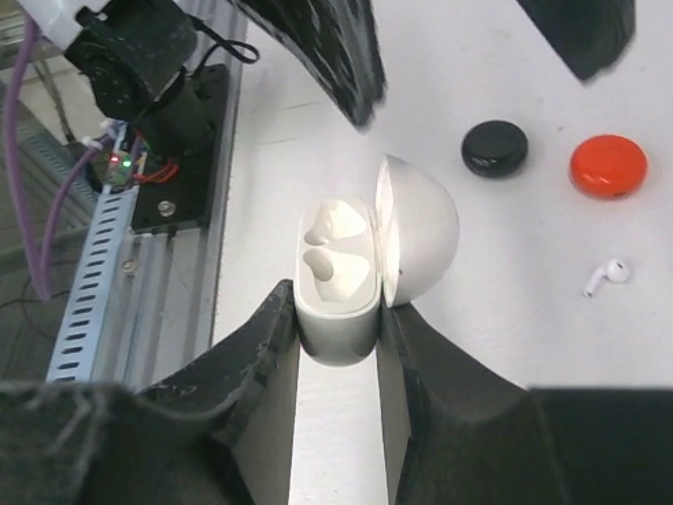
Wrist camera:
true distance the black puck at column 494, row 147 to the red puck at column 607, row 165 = 0.077 m
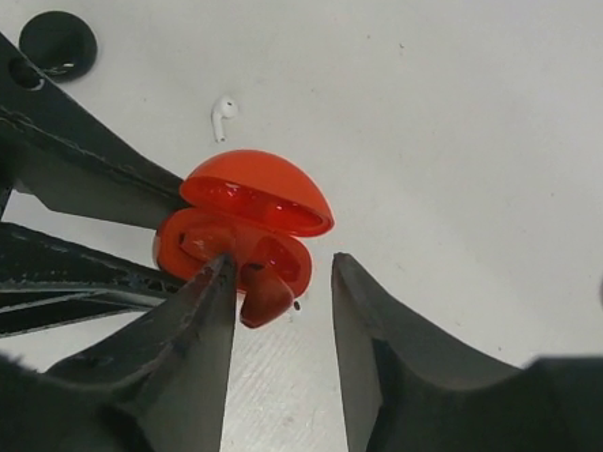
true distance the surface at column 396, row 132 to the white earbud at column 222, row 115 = 0.134 m
